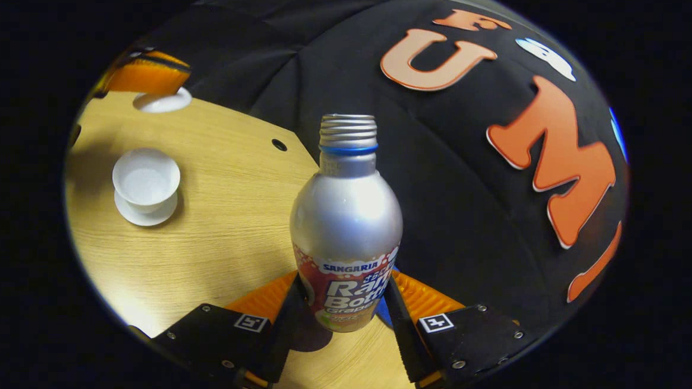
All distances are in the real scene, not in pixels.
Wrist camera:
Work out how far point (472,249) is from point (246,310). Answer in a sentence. It comes to 42.5 cm.
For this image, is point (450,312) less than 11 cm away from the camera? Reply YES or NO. YES
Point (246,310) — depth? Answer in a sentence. That's 7.6 cm.
